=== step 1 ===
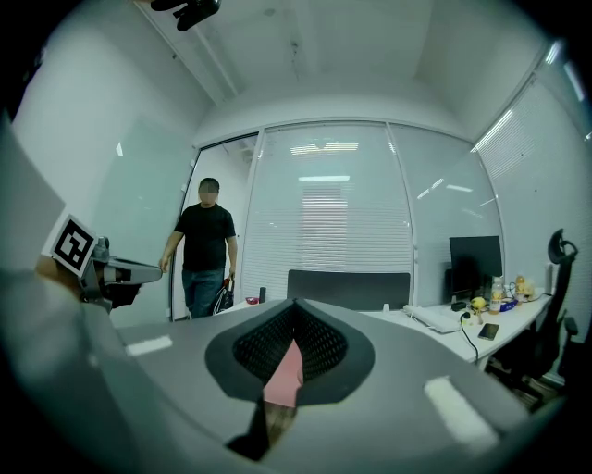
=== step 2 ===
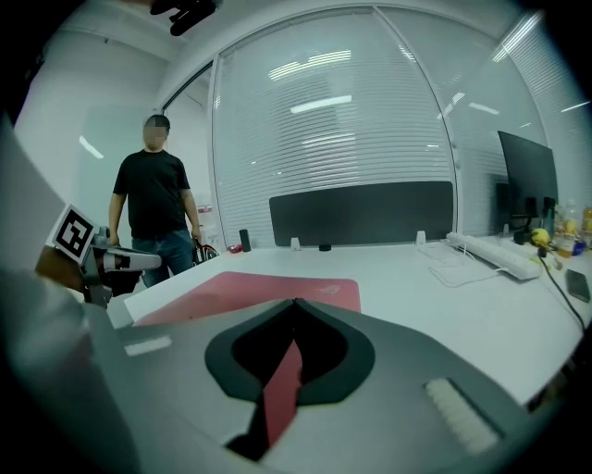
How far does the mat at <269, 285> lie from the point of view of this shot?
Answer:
34.5 cm
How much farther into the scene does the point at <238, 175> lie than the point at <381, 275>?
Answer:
37.6 cm
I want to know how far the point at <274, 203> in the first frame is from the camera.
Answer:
105.9 cm
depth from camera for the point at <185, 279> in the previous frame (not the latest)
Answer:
105.9 cm
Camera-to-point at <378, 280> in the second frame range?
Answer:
30.1 cm
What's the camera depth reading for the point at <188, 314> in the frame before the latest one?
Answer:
159.4 cm
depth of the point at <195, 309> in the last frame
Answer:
25.2 cm
